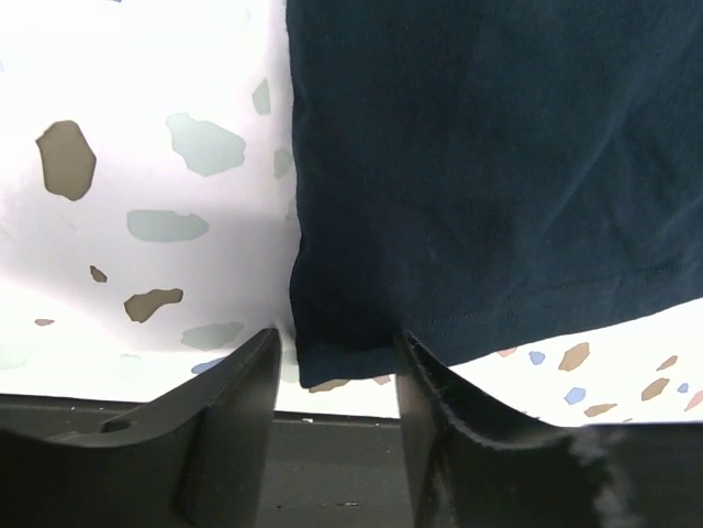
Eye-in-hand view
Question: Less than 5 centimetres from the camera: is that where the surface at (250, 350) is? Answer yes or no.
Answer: No.

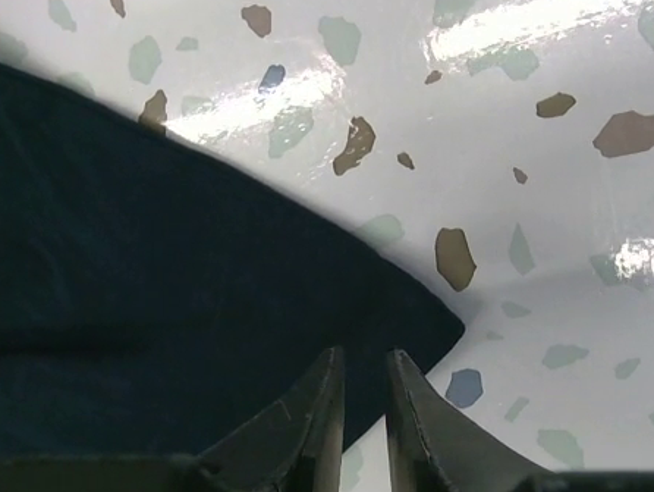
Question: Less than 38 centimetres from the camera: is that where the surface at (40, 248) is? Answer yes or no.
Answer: Yes.

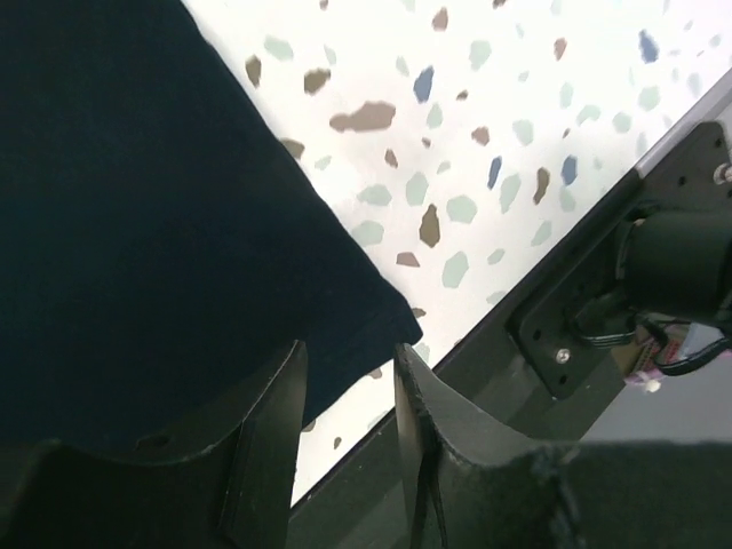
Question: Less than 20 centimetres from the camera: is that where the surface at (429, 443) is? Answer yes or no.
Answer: Yes.

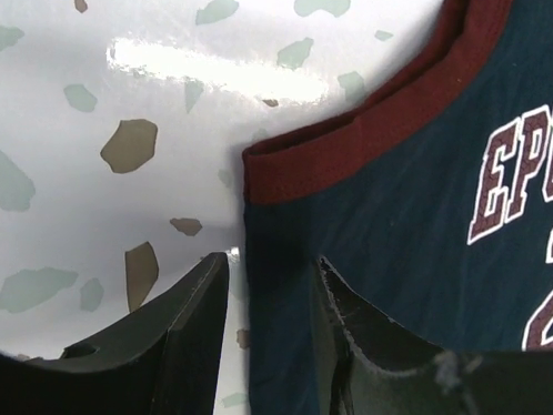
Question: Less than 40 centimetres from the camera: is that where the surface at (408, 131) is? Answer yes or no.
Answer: Yes.

